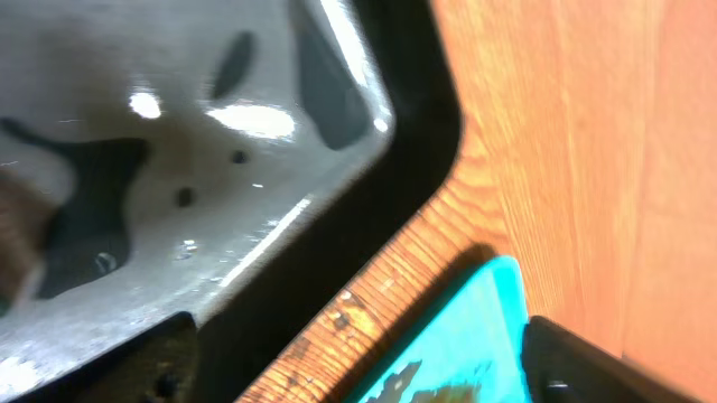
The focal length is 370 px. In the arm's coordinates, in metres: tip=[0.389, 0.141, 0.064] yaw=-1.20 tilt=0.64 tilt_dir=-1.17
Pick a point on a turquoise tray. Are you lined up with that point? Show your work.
Turquoise tray: at (471, 337)
Spot straight below the gripper: (255, 229)
Offset right in the picture ≈ 0.180 m
Offset up in the picture ≈ -0.170 m
Picture right, in the arm's axes = (cos(yaw), sin(yaw)) = (cos(-1.20), sin(-1.20)) = (0.362, -0.932)
Picture up, in the arm's axes = (-sin(yaw), cos(yaw)) = (0.932, 0.362)
Move = offset right · picture right + offset up · picture up = 0.180 · (0.362, -0.932) + (-0.170) · (0.932, 0.362) = (-0.093, -0.229) m
New position = tip + move = (0.389, 0.141) + (-0.093, -0.229) = (0.296, -0.088) m
Length of the move = √((-0.093)² + (-0.229)²) = 0.247 m
Lined up (within 0.02 m)? 0.247 ≥ 0.02, so no
